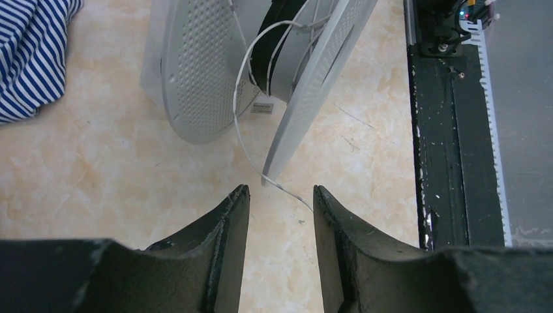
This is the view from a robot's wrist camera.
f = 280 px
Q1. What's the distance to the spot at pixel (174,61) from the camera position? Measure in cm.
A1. ~13.3 centimetres

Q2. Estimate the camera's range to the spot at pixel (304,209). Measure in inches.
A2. ~15.0 inches

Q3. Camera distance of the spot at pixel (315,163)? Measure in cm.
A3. ~39.6 centimetres

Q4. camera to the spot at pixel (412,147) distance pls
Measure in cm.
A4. ~41.5 centimetres

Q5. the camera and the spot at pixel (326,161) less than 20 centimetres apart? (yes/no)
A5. no

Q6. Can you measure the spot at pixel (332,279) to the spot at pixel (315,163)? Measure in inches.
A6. ~12.2 inches

